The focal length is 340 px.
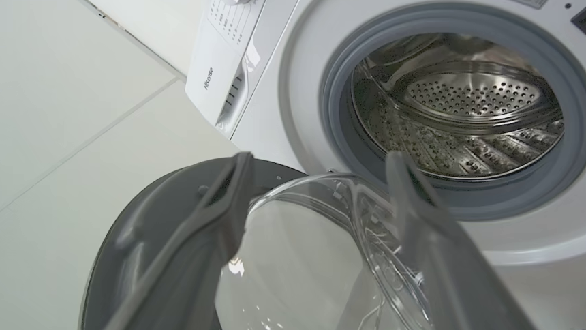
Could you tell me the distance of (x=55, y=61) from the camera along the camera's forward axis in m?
1.25

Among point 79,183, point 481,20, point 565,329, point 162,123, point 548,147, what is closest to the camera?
point 481,20

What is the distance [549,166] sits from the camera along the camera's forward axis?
0.40m

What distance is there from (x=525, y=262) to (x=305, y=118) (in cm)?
40.7

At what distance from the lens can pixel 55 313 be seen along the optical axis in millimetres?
906

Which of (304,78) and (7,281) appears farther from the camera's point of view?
(7,281)

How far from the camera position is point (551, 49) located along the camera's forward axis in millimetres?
307

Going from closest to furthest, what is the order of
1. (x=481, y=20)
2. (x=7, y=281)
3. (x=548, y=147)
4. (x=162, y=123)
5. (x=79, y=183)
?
(x=481, y=20), (x=548, y=147), (x=7, y=281), (x=79, y=183), (x=162, y=123)

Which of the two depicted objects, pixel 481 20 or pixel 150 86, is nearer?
pixel 481 20

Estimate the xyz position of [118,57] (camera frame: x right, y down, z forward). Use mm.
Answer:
(-711, -442, 1392)

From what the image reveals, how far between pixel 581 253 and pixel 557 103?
21.1 cm

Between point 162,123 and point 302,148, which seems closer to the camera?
point 302,148

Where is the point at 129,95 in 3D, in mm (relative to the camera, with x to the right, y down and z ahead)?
(-628, -272, 1319)

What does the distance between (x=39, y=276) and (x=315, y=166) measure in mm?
822

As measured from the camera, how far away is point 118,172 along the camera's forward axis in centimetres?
115.5

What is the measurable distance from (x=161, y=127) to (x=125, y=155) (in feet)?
0.59

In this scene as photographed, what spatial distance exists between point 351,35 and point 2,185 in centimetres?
109.3

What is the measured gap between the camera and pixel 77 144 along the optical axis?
1.14 m

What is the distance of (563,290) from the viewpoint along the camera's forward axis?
0.50 meters

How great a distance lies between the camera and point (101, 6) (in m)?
1.52

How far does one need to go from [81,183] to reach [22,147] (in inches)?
7.90

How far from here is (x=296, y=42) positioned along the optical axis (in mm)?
451

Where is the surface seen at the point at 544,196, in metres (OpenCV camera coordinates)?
(0.329, 0.041, 0.420)
